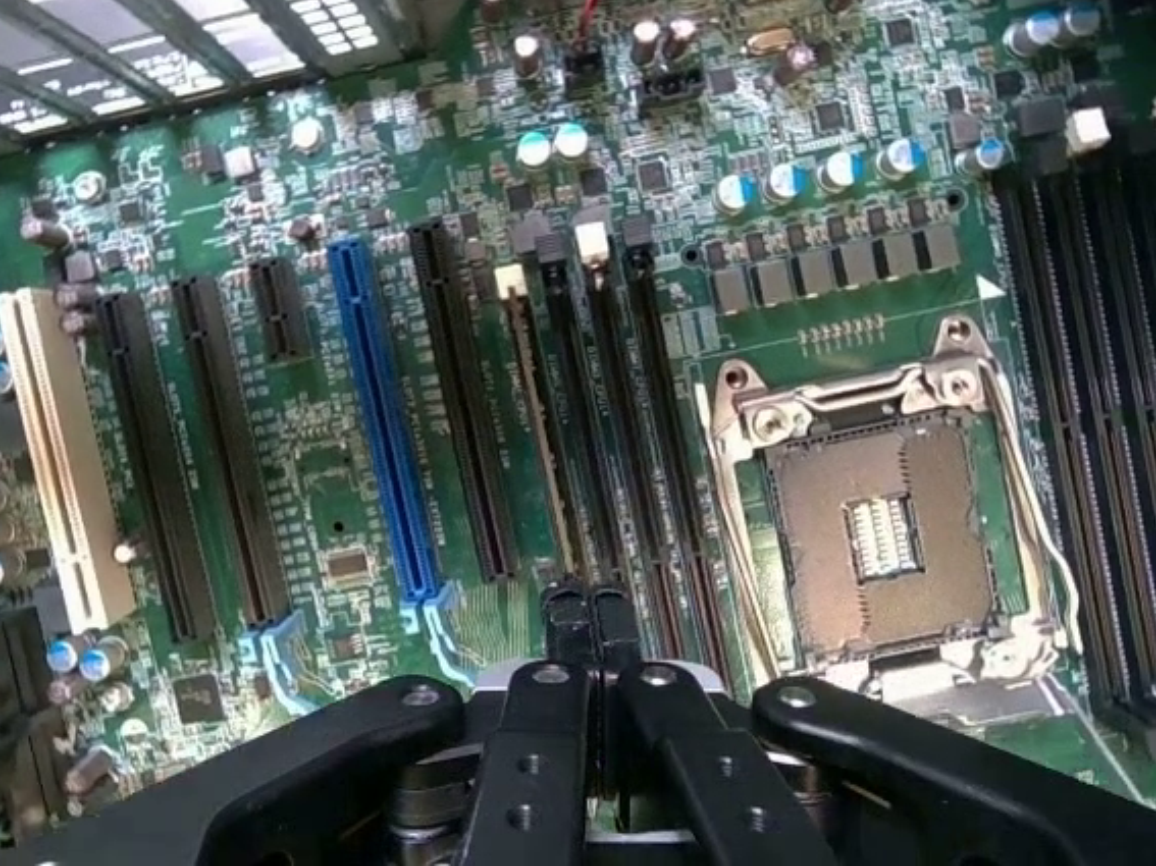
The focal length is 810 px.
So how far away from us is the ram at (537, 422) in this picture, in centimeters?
20.0
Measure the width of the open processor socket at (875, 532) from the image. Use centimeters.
7.5
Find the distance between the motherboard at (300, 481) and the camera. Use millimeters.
207
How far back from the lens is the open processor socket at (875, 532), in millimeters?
201
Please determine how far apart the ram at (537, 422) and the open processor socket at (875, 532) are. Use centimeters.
8.9
